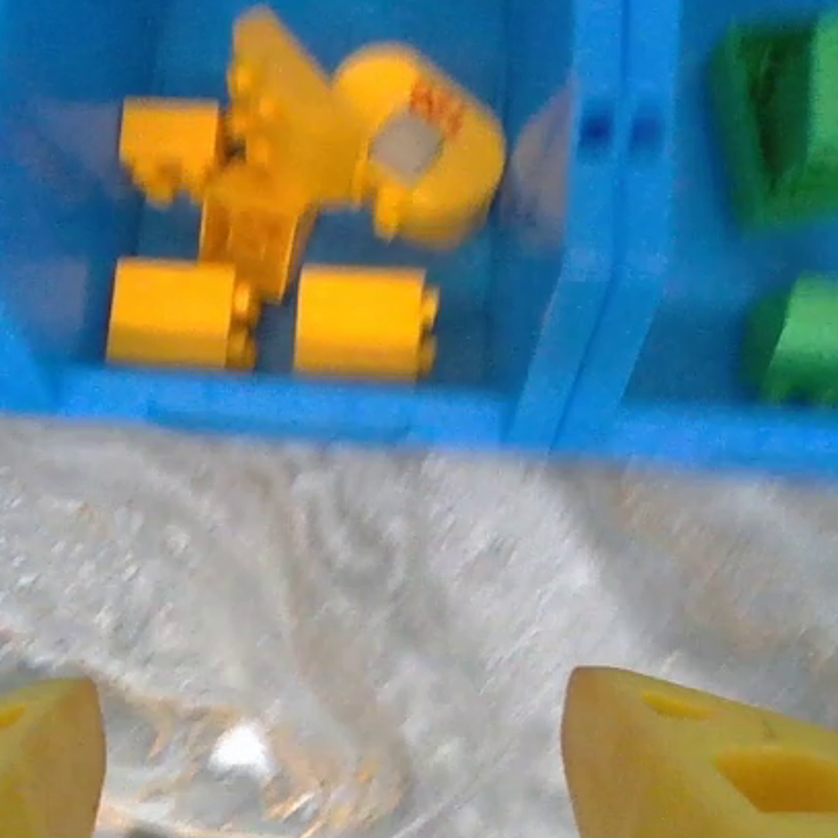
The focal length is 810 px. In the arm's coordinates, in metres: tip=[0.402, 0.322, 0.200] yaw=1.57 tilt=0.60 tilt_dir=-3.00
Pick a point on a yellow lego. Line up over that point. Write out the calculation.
Yellow lego: pixel (366, 321)
Spot straight below the gripper: (385, 593)
Offset right in the image ≈ -0.002 m
Offset up in the image ≈ 0.085 m
Image right, in the arm's axes = (cos(yaw), sin(yaw)) = (cos(1.57), sin(1.57)) = (0.001, 1.000)
Image up, in the arm's axes = (-sin(yaw), cos(yaw)) = (-1.000, 0.001)
Move = offset right · image right + offset up · image up = -0.002 · (0.001, 1.000) + 0.085 · (-1.000, 0.001) = (-0.085, -0.002) m
New position = tip + move = (0.402, 0.322) + (-0.085, -0.002) = (0.317, 0.320) m
Length of the move = √((-0.085)² + (-0.002)²) = 0.085 m
Lined up before the move (within 0.02 m)? 0.085 ≥ 0.02, so no
